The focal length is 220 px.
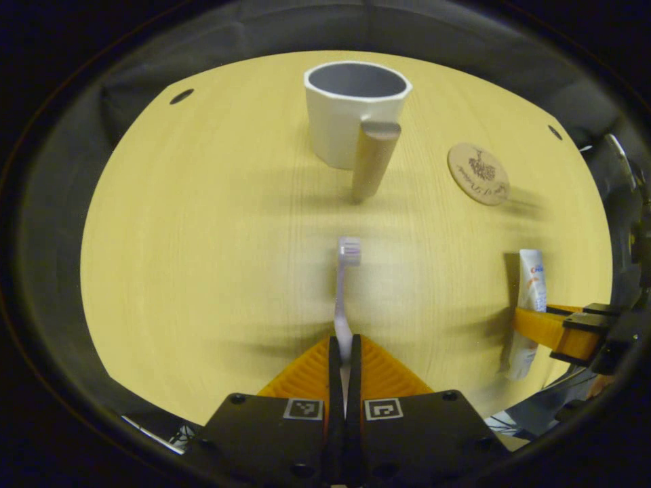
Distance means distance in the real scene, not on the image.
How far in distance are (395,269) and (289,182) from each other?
0.15m

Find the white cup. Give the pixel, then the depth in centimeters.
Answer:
[348, 112], 13.2 centimeters

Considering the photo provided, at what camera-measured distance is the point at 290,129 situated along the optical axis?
23.7 centimetres

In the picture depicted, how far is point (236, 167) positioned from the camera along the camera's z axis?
225 millimetres

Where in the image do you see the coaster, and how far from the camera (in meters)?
(478,173), 0.216 meters

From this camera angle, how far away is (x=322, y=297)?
19.1 centimetres

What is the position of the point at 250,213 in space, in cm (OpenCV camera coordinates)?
(-7.7, -3.5, 21.1)

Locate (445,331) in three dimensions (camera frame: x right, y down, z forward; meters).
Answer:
(0.121, 0.101, 0.180)

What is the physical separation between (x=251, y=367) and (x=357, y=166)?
0.23 metres

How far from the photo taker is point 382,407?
60mm

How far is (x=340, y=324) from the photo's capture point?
0.15 m

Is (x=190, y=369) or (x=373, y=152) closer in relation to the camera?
(x=373, y=152)

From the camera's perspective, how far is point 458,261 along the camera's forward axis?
0.20 metres

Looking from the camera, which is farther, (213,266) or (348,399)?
(213,266)

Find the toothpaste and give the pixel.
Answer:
(527, 305)

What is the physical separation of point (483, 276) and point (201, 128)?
0.44 meters

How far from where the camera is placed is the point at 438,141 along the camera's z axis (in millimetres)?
234

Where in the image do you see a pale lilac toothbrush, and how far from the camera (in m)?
(344, 333), 0.138 m

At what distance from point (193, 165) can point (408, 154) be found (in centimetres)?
27.3

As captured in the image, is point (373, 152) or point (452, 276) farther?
point (452, 276)

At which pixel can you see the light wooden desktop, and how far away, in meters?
(209, 271), 0.197 meters

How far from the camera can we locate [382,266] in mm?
197
